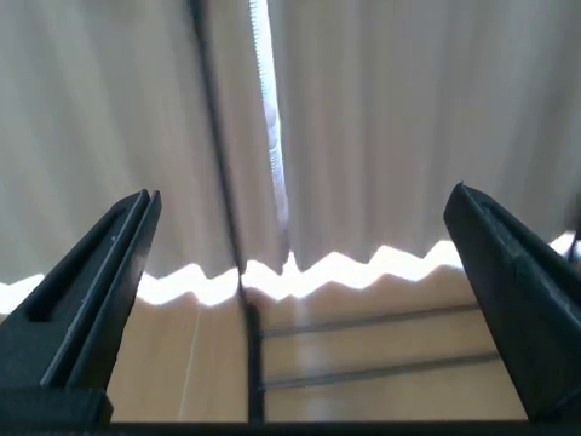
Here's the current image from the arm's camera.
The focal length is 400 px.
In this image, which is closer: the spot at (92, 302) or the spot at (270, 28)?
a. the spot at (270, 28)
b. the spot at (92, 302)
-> b
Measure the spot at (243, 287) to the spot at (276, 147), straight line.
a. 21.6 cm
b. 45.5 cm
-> b
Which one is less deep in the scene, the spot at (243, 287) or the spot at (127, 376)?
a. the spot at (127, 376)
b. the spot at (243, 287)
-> a
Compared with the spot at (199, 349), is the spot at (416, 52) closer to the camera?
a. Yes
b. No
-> a
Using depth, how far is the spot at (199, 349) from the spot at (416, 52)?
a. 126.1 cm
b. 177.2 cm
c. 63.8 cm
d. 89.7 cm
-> d
